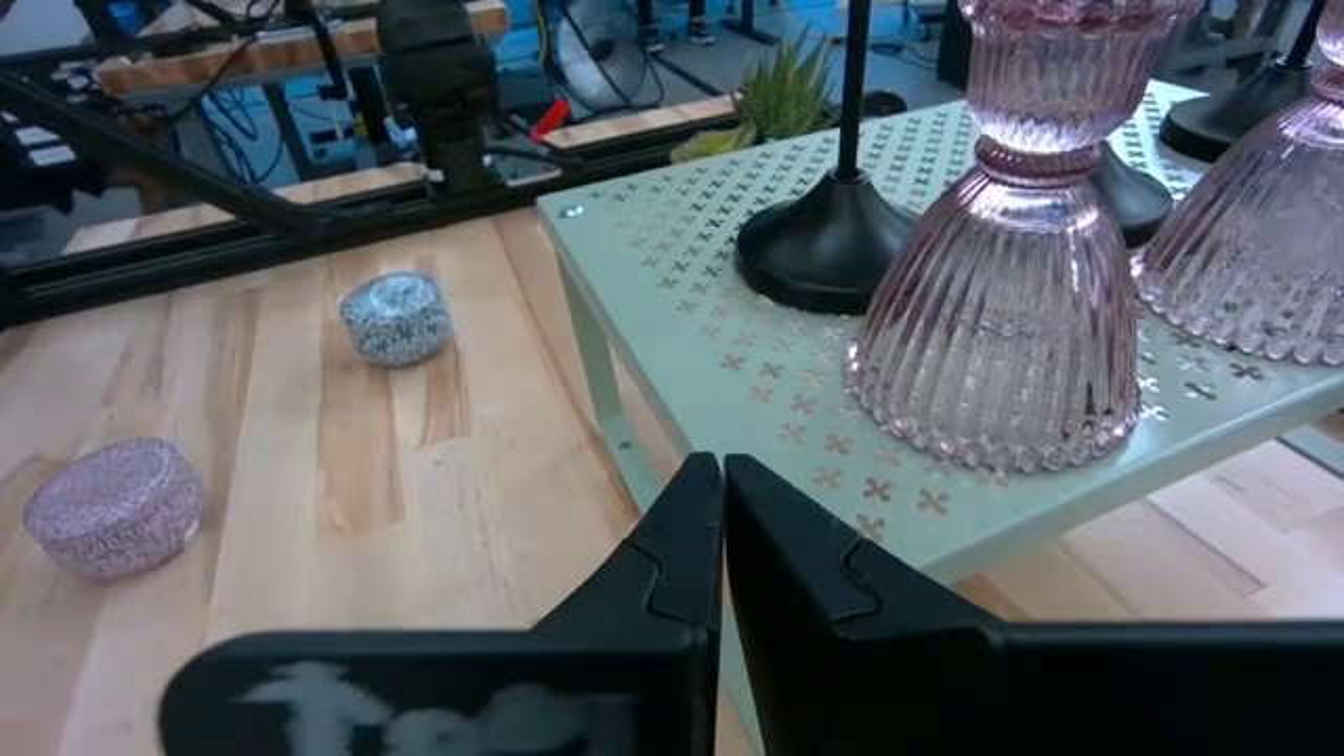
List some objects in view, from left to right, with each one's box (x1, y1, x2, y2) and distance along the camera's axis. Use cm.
purple speckled cylinder: [23, 439, 204, 580]; 30.0 cm
gray speckled cylinder: [340, 273, 452, 368]; 41.3 cm
green succulent plant: [670, 126, 754, 164]; 49.4 cm
black candlestick: [737, 0, 914, 315]; 20.8 cm
green succulent plant: [737, 29, 830, 141]; 47.7 cm
pink glass candle holder: [846, 0, 1201, 472]; 14.6 cm
black candlestick: [1090, 141, 1174, 248]; 22.7 cm
pink glass candle holder: [1136, 0, 1344, 365]; 17.3 cm

